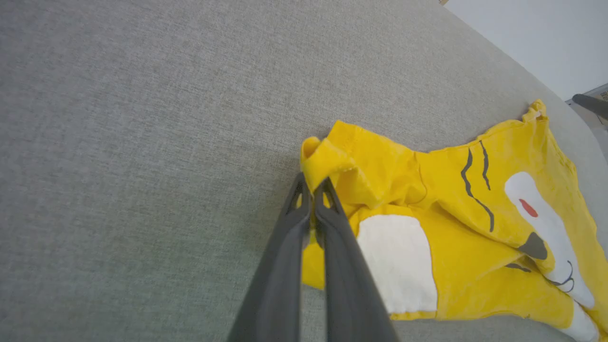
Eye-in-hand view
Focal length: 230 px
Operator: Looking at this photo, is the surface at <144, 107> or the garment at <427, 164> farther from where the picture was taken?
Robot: The garment at <427, 164>
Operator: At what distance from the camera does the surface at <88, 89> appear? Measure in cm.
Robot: 11.9 centimeters
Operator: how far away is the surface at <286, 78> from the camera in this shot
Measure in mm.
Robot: 166 millimeters
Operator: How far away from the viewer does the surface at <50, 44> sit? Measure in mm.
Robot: 118 millimeters
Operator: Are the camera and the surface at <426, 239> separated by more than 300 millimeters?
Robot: No
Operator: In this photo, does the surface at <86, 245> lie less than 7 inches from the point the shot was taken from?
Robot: Yes
